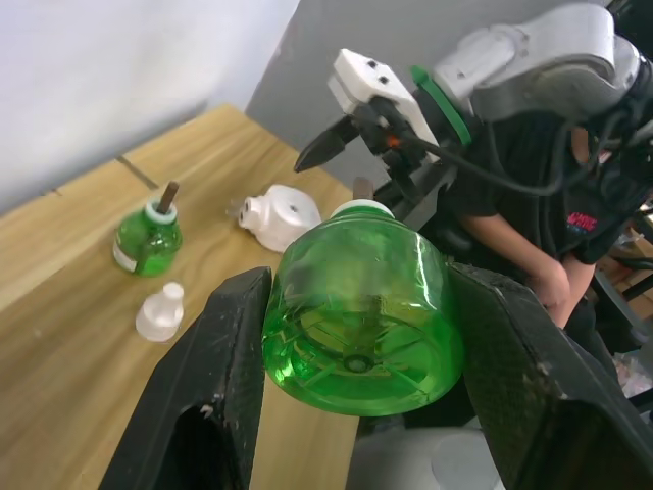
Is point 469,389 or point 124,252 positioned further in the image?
point 124,252

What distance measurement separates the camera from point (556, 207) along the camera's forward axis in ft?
2.957

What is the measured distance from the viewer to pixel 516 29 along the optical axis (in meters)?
0.291

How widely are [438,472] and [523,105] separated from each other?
311 millimetres

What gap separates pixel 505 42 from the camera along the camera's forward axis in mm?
287

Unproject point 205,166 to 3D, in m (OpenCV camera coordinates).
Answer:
(-0.137, -0.088, 0.455)

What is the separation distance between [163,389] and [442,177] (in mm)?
281

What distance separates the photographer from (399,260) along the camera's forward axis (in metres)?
0.088

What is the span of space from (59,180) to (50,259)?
0.257ft

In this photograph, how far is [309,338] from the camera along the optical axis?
0.086 metres

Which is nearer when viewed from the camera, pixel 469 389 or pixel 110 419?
pixel 469 389

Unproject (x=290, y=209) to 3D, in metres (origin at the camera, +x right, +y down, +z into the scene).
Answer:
(-0.036, -0.034, 0.393)

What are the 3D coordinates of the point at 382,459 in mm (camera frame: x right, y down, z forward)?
(54, 209, 391)

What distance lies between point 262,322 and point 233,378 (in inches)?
1.00

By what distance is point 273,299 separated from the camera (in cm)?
9.1

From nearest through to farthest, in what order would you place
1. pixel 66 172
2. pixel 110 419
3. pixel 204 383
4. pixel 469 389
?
pixel 204 383, pixel 469 389, pixel 110 419, pixel 66 172

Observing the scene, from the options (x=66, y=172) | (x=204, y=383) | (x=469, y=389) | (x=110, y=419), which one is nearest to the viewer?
(x=204, y=383)

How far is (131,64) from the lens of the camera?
0.338 meters

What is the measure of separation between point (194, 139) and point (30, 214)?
0.210 m

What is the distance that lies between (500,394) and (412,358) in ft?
0.068

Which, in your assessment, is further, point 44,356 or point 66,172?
point 66,172

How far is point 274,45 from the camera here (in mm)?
706

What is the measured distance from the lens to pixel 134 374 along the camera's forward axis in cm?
27.2
